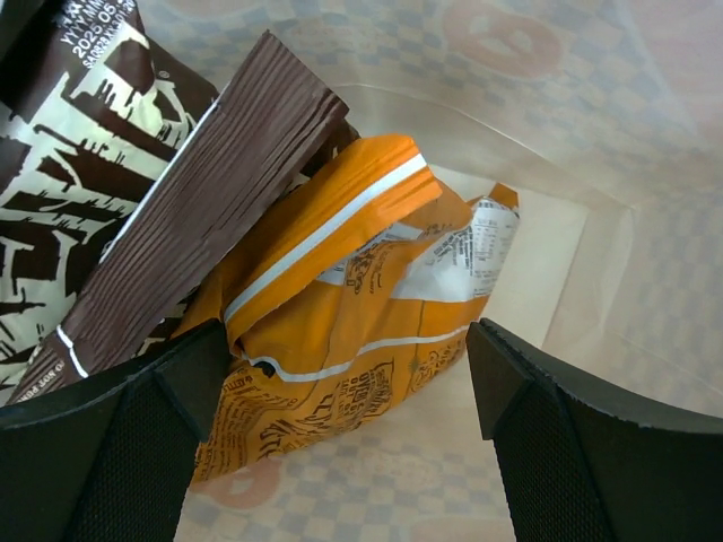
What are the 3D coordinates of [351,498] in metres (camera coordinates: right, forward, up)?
(-0.008, 0.200, -0.102)

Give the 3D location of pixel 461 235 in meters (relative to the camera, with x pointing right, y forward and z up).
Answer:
(0.052, 0.246, 0.022)

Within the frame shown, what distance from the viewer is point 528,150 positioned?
24.5 cm

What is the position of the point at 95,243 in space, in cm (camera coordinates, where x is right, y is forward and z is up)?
(-9.8, 15.7, 1.1)

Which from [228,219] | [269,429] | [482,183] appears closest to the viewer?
[228,219]

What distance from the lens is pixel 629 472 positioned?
0.062 m

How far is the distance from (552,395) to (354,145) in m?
0.073

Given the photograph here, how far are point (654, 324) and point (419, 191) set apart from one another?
0.509ft

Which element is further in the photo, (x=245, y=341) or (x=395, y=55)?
(x=395, y=55)

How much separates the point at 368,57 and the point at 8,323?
0.177 metres

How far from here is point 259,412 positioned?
0.514 ft

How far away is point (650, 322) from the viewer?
199mm

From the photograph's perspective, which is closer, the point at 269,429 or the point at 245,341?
the point at 245,341

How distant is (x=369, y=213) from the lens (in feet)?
0.334

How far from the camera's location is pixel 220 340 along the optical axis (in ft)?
0.420

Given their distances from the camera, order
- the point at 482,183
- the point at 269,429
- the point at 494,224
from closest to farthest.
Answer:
the point at 269,429 < the point at 494,224 < the point at 482,183

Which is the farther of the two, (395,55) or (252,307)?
(395,55)

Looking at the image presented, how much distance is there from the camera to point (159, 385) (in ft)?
0.312

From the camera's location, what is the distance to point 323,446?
23.7cm

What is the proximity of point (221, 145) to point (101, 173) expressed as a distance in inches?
2.09

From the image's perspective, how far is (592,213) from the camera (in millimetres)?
304

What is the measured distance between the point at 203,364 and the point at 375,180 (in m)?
0.066

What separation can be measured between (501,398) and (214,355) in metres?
0.079
